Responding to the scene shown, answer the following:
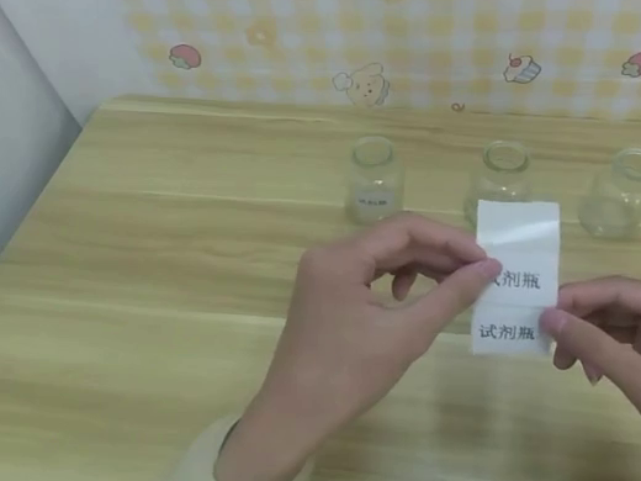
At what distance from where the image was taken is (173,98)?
0.71 m

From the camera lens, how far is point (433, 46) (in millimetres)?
580

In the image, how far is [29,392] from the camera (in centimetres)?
53.1

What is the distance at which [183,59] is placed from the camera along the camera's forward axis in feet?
2.18

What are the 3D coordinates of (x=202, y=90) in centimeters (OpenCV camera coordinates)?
(-14.5, -20.3, 70.1)

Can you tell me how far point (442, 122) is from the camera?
2.177 feet

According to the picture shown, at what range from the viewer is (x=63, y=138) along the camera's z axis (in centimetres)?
72.1

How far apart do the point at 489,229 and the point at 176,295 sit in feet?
1.16

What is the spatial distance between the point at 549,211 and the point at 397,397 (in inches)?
9.92

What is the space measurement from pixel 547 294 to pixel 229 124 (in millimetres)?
504

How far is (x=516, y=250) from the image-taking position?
0.29 m

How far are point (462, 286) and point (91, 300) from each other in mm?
406

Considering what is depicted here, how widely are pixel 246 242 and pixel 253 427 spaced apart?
32.3cm

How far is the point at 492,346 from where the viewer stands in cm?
30.2

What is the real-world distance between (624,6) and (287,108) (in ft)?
1.29

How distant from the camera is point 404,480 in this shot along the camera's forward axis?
1.484 ft

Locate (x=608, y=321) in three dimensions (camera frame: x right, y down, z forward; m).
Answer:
(0.157, 0.049, 0.308)

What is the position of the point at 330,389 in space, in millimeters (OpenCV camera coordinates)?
(5, 72, 268)
